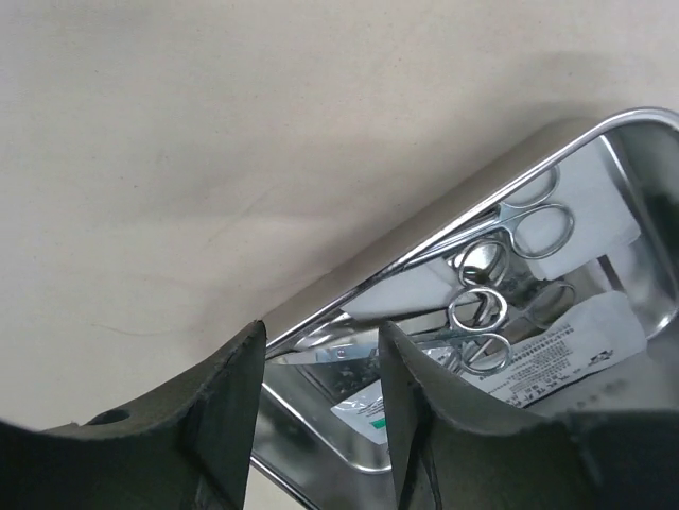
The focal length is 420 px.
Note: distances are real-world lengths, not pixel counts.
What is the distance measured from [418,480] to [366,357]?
15.8cm

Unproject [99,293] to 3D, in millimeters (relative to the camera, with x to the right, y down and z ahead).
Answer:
(-129, 18, 214)

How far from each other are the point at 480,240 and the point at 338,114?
0.091m

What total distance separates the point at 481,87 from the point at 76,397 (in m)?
0.277

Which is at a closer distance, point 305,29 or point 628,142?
point 305,29

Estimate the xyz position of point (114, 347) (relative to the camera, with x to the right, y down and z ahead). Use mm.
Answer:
(-130, 50, 229)

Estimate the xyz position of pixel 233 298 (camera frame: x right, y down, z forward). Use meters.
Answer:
(-0.059, 0.021, 0.216)

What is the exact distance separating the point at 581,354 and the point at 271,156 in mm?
201

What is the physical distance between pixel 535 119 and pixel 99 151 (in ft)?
0.634

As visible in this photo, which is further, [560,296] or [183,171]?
[560,296]

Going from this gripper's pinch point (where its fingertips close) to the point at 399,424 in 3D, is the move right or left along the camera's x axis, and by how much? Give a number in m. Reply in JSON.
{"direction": "right", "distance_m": 0.021}

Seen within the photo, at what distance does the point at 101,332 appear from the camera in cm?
22.4

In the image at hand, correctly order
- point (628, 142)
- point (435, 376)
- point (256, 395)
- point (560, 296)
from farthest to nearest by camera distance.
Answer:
point (560, 296) → point (628, 142) → point (256, 395) → point (435, 376)

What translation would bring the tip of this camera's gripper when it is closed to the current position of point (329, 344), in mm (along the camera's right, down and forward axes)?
(-1, 23, 80)

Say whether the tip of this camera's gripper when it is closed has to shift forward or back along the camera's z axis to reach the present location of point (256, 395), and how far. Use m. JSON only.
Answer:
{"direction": "back", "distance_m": 0.026}

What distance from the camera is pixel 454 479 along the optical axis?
55 mm

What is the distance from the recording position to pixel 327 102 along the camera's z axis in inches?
6.89

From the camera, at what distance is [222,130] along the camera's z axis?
179 mm

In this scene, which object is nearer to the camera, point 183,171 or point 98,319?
point 183,171

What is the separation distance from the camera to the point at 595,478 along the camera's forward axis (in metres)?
0.031

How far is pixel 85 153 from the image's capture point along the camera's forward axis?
183 millimetres

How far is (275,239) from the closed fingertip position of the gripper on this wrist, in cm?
6.9

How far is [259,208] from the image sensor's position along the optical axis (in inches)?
7.68

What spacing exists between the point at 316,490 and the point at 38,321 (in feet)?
0.593

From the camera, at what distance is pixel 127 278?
0.690 feet

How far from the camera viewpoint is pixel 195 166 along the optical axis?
0.186 m

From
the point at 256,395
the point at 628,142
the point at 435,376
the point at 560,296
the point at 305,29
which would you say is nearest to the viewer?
the point at 435,376
